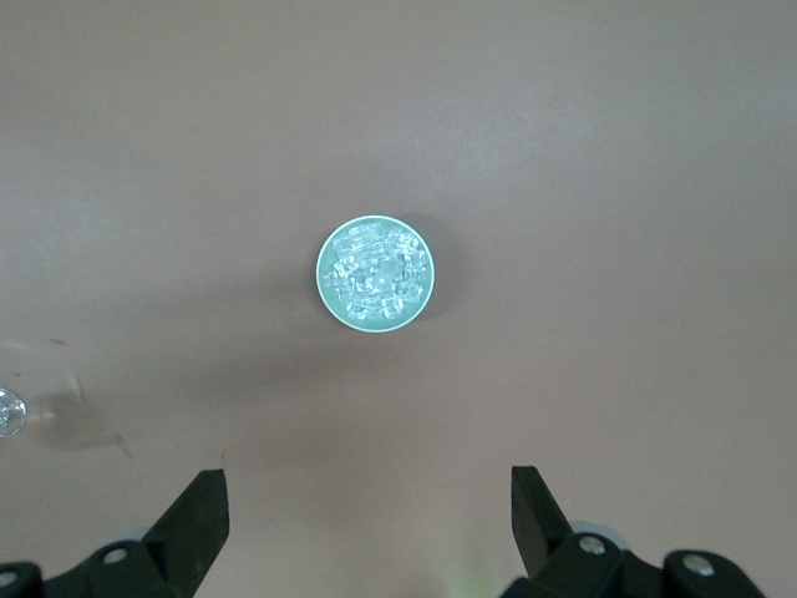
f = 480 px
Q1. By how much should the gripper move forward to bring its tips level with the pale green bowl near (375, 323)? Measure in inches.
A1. 16.2

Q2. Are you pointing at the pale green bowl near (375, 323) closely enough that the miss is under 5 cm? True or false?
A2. True.

